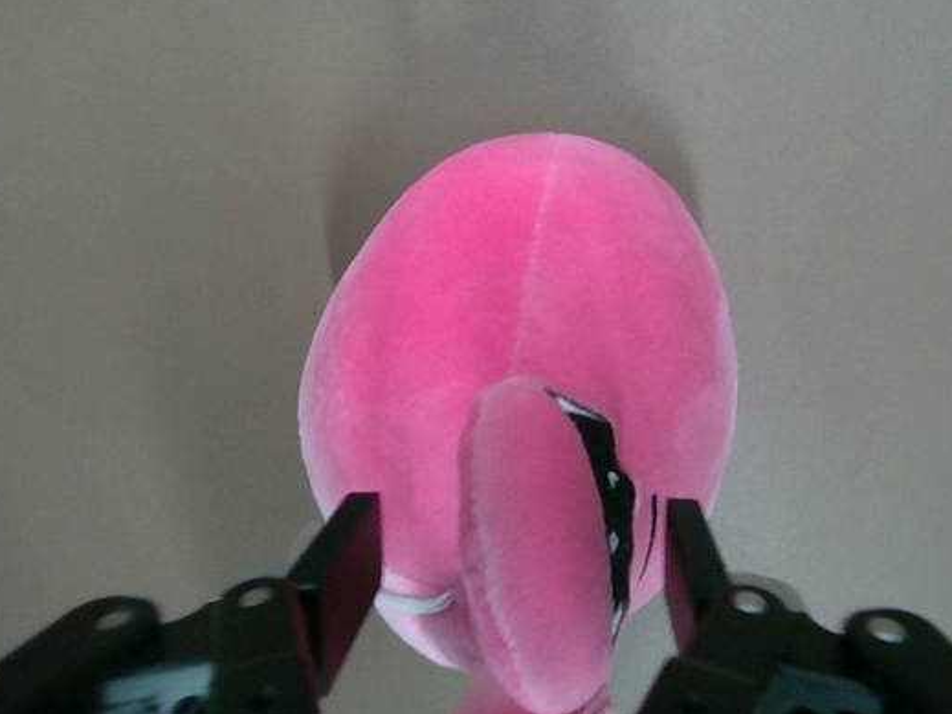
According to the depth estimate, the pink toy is 14.2cm from the camera.
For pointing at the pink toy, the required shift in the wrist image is up.
